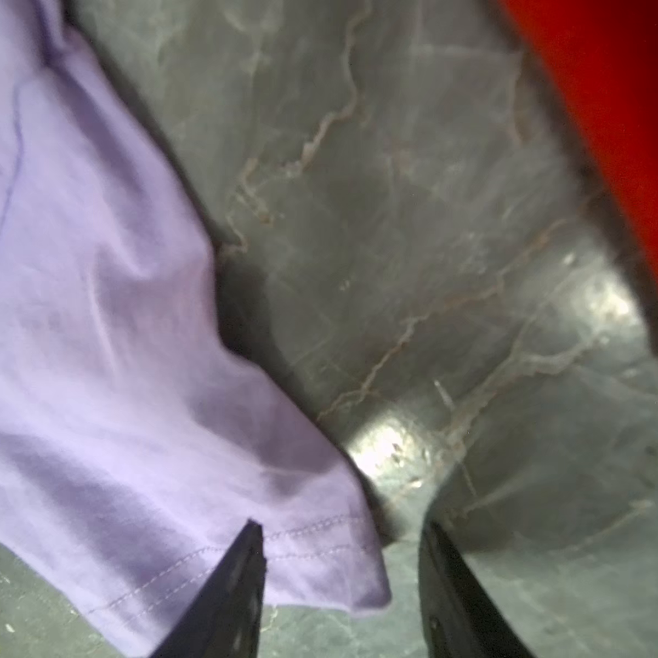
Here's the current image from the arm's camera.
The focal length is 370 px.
Operator: What's the left-right separation from the fingertips to the cloth near column 49, row 401 in centimetres?
Robot: 8.2 centimeters left
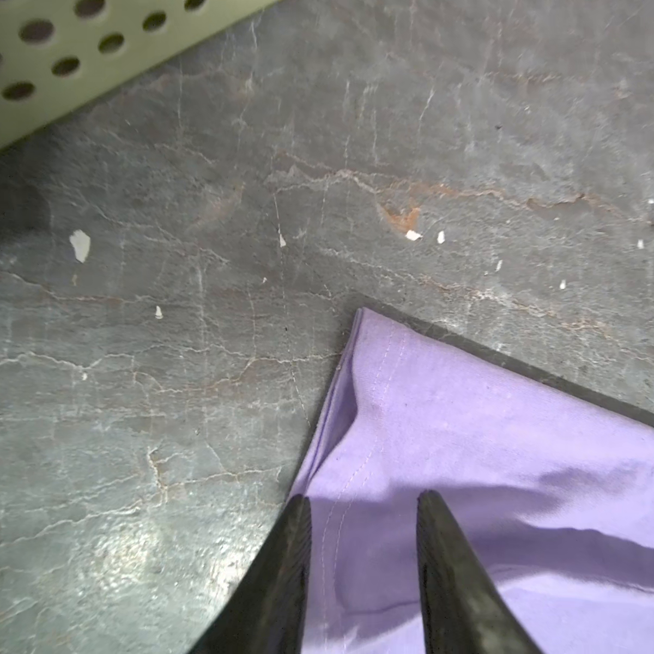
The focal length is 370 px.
Operator: What's the left-right separation from the fingertips to the fabric near column 640, row 550 in centimetres?
Robot: 14.8 centimeters right
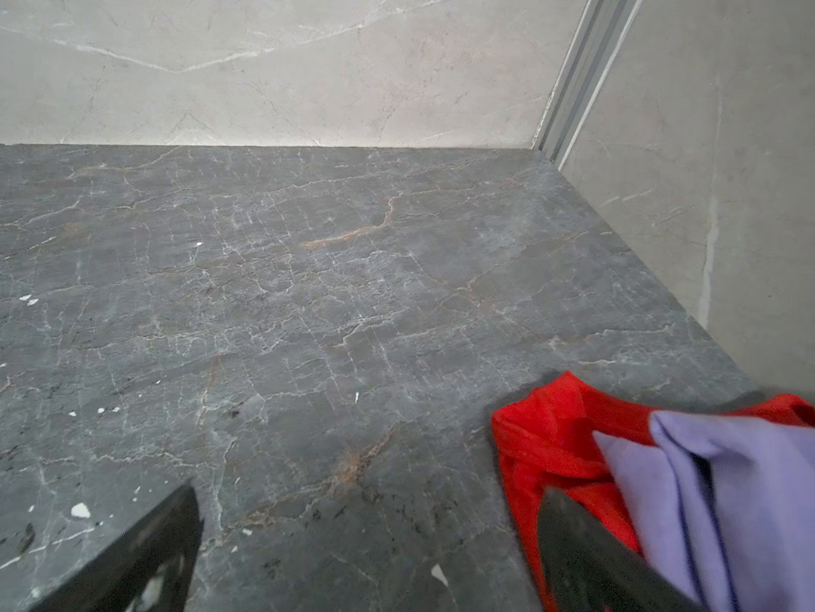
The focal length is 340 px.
Operator: What's the left-right separation from the fingertips to the cloth near column 549, row 453 in centimetres?
Robot: 8.8 centimeters right
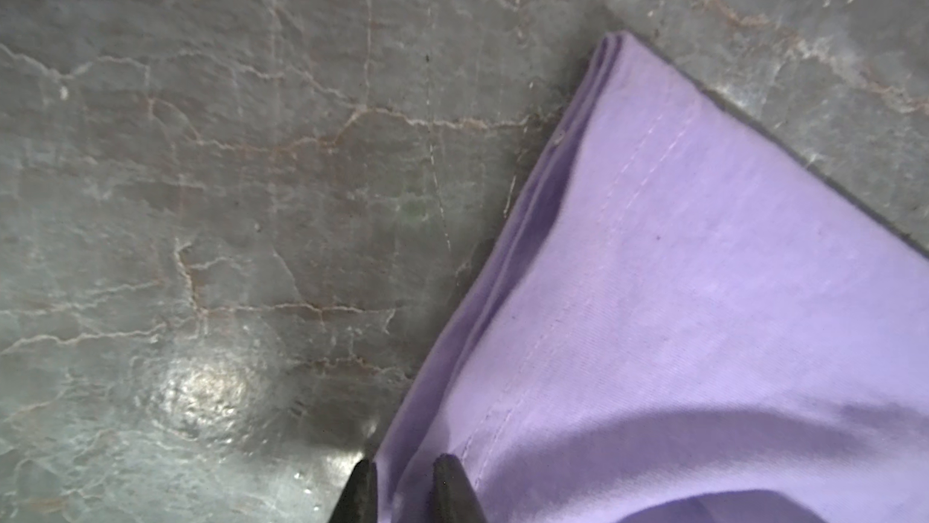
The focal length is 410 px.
Operator: What's the left-right separation from the fingertips to the fabric near column 698, row 388 in centimetres?
Robot: 7.8 centimeters right
